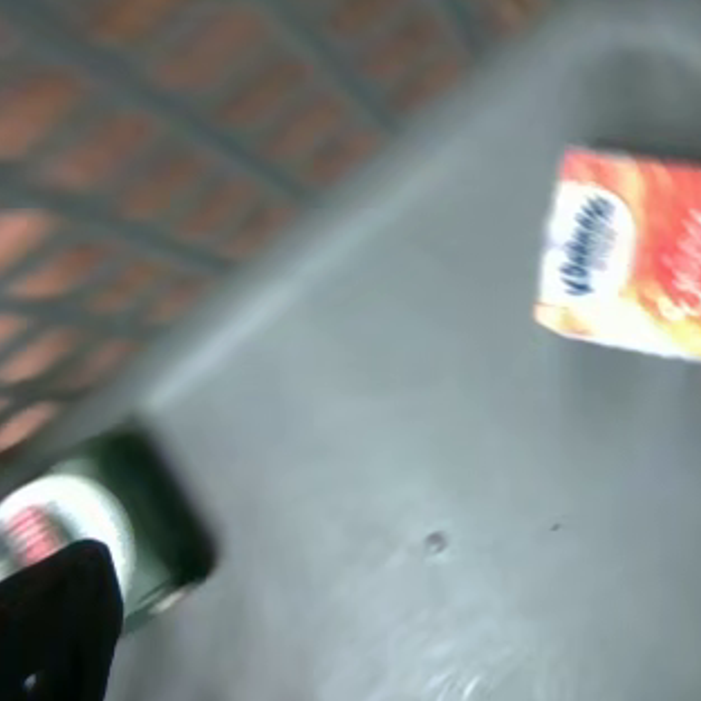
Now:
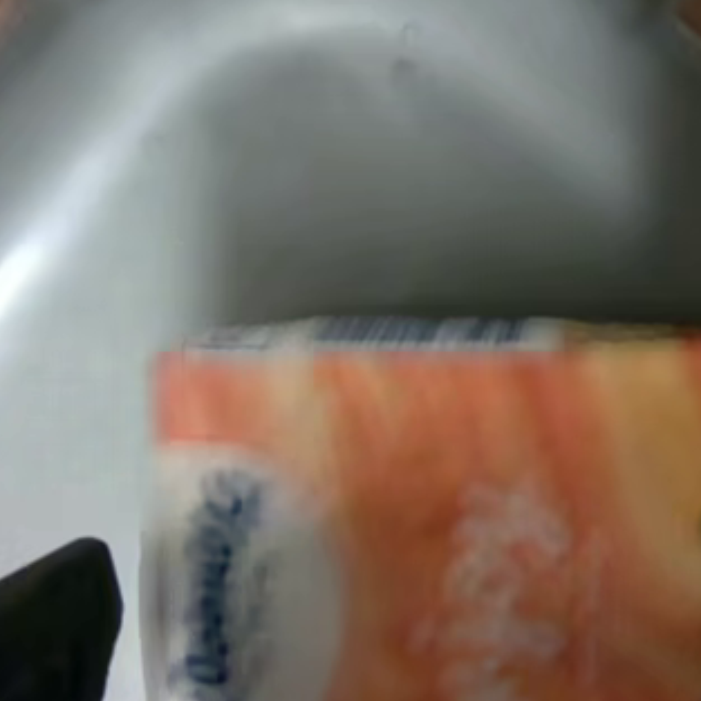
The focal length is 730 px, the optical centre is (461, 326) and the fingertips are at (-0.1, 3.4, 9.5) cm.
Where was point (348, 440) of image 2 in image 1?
[647, 190]
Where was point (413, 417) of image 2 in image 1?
[674, 185]
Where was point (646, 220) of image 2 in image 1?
out of view
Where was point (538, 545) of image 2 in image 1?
out of view
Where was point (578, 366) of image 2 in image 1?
out of view
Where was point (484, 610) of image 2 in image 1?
[692, 255]
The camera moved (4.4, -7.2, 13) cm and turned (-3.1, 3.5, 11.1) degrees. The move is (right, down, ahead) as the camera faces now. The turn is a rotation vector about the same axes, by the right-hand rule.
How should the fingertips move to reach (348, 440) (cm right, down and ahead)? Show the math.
Match in image 1: (647, 190)
Lens distortion: small
With the camera's turn undone = (647, 190) rotated by (3.1, -3.5, -11.1) degrees = (569, 122)
Shift in y = 122 - 440 = -318 px
Pixels from centre = 122 - 326 = -204 px
Depth = (focal length × move down - pixels from centre × move ahead) / shift = (730 × (-7.2) - (-204) × 13) / (-318) = (-5256 - (-2652)) / (-318) = -2604 / (-318) = 8.2 cm
Right of the camera = (x - centre x) × depth / focal length = (348 - 461) × 8.2 / 730 = -1.3 cm
Down from the camera = (y - centre y) × depth / focal length = (440 - 326) × 8.2 / 730 = 1.3 cm
From the fingertips = (right, down, depth) - fingertips = (-1.3, 1.3, 8.2) - (-0.1, 3.4, 9.5) = (-1.2, -2.1, -1.3) cm
Is that point where the fingertips would close? no
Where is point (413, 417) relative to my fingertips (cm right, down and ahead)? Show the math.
Match in image 1: (674, 185)
Lens distortion: small
With the camera's turn undone = (674, 185) rotated by (3.1, -3.5, -11.1) degrees = (594, 112)
Shift in y = 112 - 417 = -305 px
Pixels from centre = 112 - 326 = -214 px
Depth = (focal length × move down - pixels from centre × move ahead) / shift = (730 × (-7.2) - (-214) × 13) / (-305) = (-5256 - (-2782)) / (-305) = -2474 / (-305) = 8.1 cm
Right of the camera = (x - centre x) × depth / focal length = (413 - 461) × 8.1 / 730 = -0.5 cm
Down from the camera = (y - centre y) × depth / focal length = (417 - 326) × 8.1 / 730 = 1.0 cm
From the fingertips = (right, down, depth) - fingertips = (-0.5, 1.0, 8.1) - (-0.1, 3.4, 9.5) = (-0.4, -2.4, -1.4) cm
Is that point where the fingertips would close? no
